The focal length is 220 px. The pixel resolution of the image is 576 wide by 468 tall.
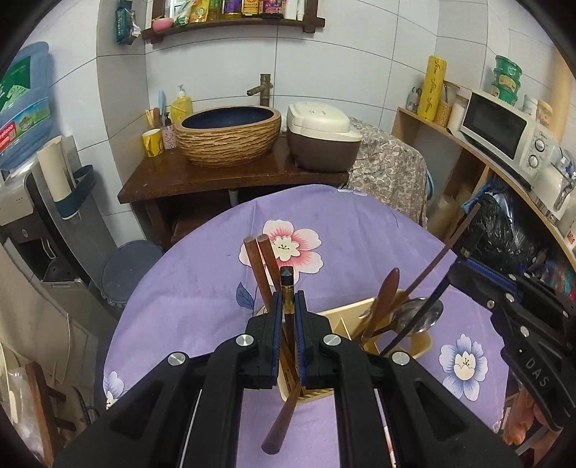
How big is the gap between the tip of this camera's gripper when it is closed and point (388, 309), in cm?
12.9

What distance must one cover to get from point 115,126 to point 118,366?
72.0 cm

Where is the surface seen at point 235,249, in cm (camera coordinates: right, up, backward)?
(-10.3, -1.5, -42.2)

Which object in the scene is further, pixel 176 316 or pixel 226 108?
pixel 226 108

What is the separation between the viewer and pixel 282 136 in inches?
34.71

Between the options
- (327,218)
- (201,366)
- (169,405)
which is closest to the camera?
(169,405)

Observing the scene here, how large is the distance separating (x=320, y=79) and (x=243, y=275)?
963 mm

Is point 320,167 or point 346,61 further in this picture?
point 346,61

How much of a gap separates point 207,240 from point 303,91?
2.813 feet

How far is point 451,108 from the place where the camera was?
27.87 inches

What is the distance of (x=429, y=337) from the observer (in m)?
0.163

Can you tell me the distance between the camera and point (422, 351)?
15.7cm

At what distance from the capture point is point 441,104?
29.15 inches

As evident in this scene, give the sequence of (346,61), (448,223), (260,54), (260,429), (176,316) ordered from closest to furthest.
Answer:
(260,429) < (176,316) < (260,54) < (346,61) < (448,223)

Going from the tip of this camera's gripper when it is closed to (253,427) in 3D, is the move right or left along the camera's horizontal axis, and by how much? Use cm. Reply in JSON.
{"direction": "left", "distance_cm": 4.5}

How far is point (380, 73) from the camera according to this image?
2.670 ft

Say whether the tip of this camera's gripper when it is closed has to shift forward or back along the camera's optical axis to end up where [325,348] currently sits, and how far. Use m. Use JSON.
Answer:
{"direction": "back", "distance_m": 0.057}

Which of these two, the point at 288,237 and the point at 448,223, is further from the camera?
the point at 448,223

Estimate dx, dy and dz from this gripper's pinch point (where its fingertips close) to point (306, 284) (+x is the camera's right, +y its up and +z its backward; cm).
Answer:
(3.2, -4.0, -24.9)

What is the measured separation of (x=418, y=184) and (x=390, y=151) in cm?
22.3

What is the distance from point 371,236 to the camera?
1.534 ft

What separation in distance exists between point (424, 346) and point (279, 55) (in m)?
1.082

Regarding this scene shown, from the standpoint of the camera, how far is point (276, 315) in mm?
96

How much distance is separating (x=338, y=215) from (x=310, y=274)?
18.2 centimetres

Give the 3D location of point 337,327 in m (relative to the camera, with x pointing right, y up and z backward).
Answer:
(0.048, -0.085, -0.202)

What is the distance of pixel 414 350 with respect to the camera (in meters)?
0.172

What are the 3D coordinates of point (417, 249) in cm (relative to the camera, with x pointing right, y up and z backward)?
(29.8, -1.8, -45.1)
